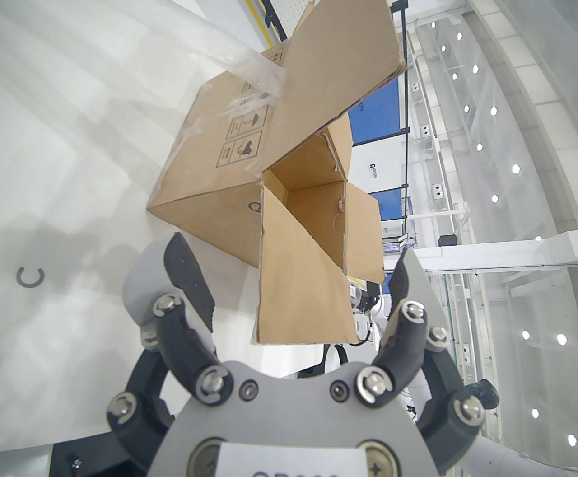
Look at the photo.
Q1. Which is closest to the camera between the surface at (x=284, y=169) and the surface at (x=456, y=190)?
A1. The surface at (x=284, y=169).

Q2. Which one is less deep in the scene, the box near (x=289, y=180) or the surface at (x=196, y=199)?
A2. The surface at (x=196, y=199).

Q3. The surface at (x=223, y=49) — depth in centimeters?
A3. 17.8 centimeters.

Q4. Verify: the surface at (x=169, y=303) has smaller depth from the camera than the surface at (x=63, y=369).
A4. Yes.

Q5. How far into the scene is the surface at (x=79, y=437), counting from the camera in centimeters?
A5. 16.5 centimeters.

Q6. Estimate how far the box near (x=289, y=180) lies from the surface at (x=63, y=369) in the physical scene. (in centimeters)
A6. 48.1 centimeters.

Q7. Estimate, in the real 3D scene, the distance from the surface at (x=169, y=303) to the surface at (x=456, y=190). (in centimeters)
A7. 756.4 centimeters.

